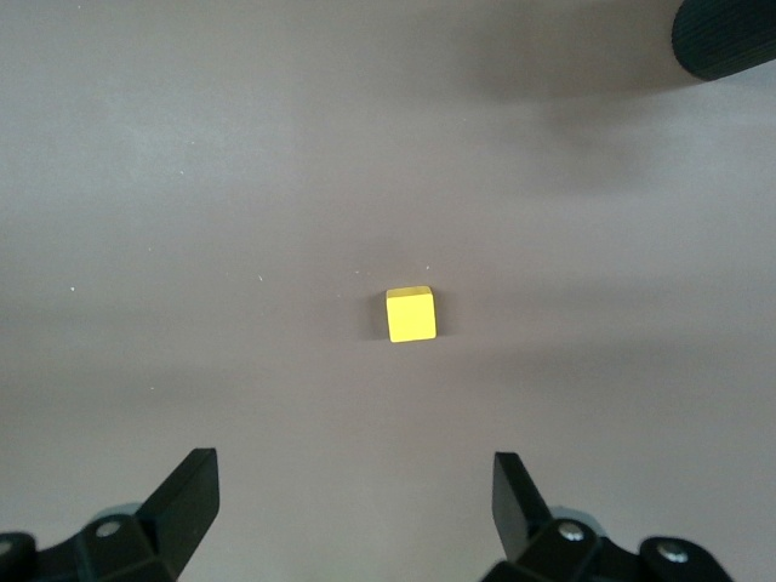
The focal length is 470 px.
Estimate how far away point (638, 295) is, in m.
0.54
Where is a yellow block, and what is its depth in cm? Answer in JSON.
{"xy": [410, 303], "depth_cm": 49.8}
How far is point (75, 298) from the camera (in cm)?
54.9
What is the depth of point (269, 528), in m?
0.61
